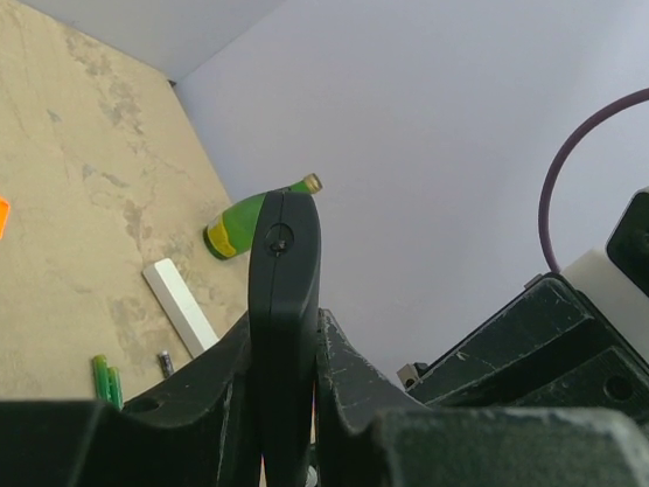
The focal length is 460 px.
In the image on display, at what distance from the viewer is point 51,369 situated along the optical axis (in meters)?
0.351

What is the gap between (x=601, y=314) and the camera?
0.173m

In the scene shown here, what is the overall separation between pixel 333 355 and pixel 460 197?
699mm

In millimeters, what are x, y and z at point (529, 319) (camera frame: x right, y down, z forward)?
(79, 29, 175)

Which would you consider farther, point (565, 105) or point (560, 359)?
point (565, 105)

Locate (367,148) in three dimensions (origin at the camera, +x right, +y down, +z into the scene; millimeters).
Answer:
(74, -165, 795)

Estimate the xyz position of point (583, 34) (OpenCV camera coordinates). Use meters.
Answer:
(0.399, -0.322, 0.699)

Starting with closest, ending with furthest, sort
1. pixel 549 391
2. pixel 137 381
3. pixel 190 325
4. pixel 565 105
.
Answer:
pixel 549 391, pixel 137 381, pixel 190 325, pixel 565 105

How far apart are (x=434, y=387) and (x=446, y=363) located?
1.0 cm

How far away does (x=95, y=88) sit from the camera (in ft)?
1.988

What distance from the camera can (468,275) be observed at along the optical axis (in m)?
0.753

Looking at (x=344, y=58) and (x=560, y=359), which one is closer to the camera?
(x=560, y=359)

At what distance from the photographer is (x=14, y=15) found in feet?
1.738

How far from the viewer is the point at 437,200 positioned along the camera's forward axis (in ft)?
2.508

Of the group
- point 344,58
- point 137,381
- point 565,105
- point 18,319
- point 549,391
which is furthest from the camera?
point 344,58

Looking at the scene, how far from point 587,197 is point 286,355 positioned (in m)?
0.748

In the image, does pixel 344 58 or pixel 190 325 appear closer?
pixel 190 325

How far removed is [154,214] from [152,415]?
1.824 feet

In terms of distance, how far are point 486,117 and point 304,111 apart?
314 millimetres

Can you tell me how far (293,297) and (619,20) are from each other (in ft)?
2.715

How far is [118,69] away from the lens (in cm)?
69.0

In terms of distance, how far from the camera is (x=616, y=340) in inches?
6.54

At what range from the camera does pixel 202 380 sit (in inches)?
3.36
